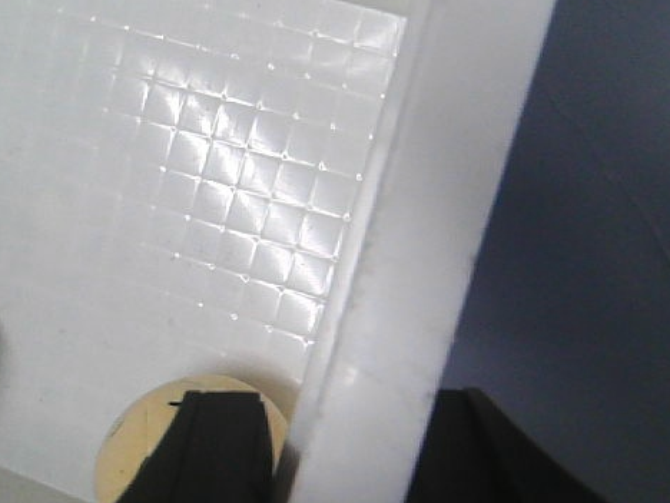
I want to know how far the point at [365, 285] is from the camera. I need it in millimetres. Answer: Along the camera's viewing axis, the point at [365, 285] is 81 millimetres out.
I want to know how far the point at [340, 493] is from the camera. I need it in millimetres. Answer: Along the camera's viewing axis, the point at [340, 493] is 81 millimetres out.
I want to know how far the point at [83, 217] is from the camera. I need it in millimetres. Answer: Along the camera's viewing axis, the point at [83, 217] is 333 millimetres out.
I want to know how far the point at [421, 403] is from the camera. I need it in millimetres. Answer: Along the camera's viewing axis, the point at [421, 403] is 80 millimetres out.
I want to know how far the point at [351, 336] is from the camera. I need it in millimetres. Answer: Along the camera's viewing axis, the point at [351, 336] is 80 millimetres out.
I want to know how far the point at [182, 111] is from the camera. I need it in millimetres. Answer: Along the camera's viewing axis, the point at [182, 111] is 322 millimetres out.
